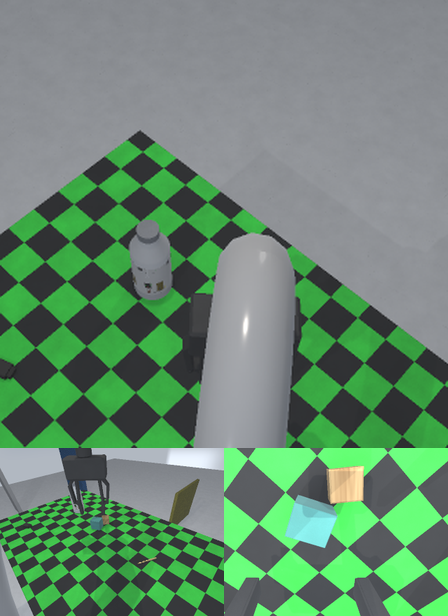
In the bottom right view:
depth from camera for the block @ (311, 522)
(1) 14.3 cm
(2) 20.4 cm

1

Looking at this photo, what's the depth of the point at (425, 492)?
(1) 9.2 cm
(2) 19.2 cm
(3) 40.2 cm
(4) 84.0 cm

2

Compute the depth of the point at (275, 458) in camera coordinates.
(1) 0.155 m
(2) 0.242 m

1

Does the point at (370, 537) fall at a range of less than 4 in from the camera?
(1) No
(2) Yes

1

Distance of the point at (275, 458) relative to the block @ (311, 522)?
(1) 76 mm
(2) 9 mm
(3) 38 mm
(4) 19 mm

1

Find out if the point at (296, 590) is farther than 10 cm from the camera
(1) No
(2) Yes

2

